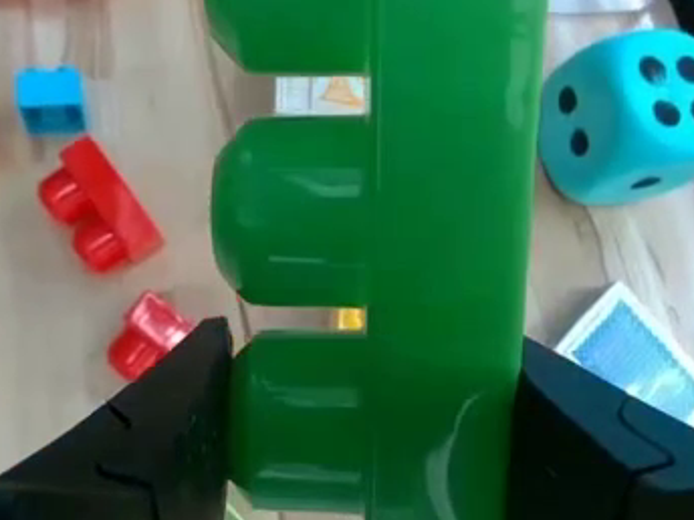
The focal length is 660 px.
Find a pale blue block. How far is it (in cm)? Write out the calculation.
Position in the image: (47, 87)
Endpoints: (17, 100), (85, 100)
Span in the image = 85 − 17 = 68 px
Real span ≈ 3.3 cm
Distance from the camera = focal length × real span / span in the image = 660 × 3.3 / 68 = 32.0 cm
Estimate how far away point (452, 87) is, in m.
0.073
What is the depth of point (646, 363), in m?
0.375
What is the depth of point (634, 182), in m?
0.380
